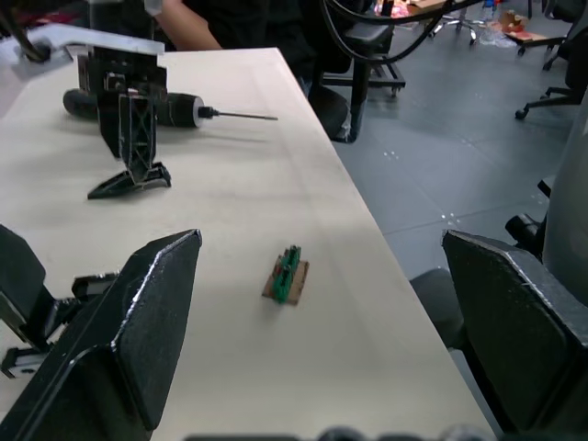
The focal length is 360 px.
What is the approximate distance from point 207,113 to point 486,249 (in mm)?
394

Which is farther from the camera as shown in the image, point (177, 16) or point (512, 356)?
point (177, 16)

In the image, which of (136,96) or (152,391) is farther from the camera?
(136,96)

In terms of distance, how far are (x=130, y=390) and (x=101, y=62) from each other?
270 millimetres

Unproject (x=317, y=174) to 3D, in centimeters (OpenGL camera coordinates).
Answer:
(2.6, 4.9, -38.5)

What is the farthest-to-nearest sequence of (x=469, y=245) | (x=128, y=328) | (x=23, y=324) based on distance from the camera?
(x=23, y=324)
(x=469, y=245)
(x=128, y=328)

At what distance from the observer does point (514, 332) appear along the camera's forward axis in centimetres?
7.0

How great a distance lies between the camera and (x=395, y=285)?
27.9cm

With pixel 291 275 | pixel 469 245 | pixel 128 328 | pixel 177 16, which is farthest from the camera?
pixel 177 16

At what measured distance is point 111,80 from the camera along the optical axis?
0.268 meters

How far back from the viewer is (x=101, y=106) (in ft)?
0.918

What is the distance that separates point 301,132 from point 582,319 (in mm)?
408

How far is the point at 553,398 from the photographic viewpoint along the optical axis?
62mm

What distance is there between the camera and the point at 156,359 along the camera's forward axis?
0.070 meters

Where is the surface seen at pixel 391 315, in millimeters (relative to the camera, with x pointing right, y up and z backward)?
(71, -69, -259)

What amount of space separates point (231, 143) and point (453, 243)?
36.3 centimetres

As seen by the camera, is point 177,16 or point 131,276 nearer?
point 131,276

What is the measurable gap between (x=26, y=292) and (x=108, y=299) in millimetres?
125

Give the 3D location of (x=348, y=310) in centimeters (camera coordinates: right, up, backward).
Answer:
(4.1, -6.6, -26.2)

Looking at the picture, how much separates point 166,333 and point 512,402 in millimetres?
72

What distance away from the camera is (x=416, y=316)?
25.9cm

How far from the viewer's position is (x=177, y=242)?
8.7 cm

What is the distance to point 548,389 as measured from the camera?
6.3cm
